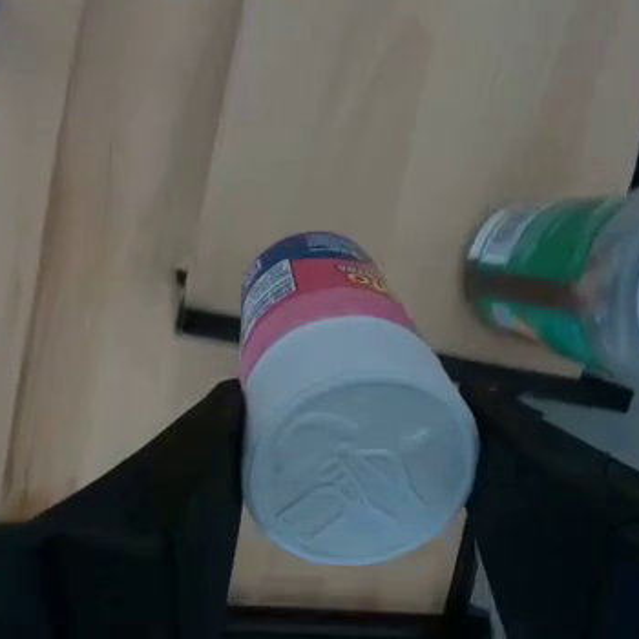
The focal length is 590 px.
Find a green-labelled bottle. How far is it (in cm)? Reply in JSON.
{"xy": [628, 282], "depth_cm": 18.4}
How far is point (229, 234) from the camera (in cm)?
24.6
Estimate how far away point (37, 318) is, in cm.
37.1
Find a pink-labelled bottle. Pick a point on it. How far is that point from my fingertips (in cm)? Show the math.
Where the fingertips would meet: pixel (358, 419), depth ≈ 11.0 cm
Pink-labelled bottle: pixel (344, 429), depth ≈ 8.8 cm
Ahead = object depth − fingertip depth = 8.8 − 11.0 = -2.2 cm
Right of the fingertips ≈ -0.4 cm
Down from the fingertips ≈ -0.2 cm
Total distance = √(ahead² + right² + down²) = √((-2.2)² + (-0.4)² + (-0.2)²) = 2.2 cm
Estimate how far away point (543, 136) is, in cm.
27.6
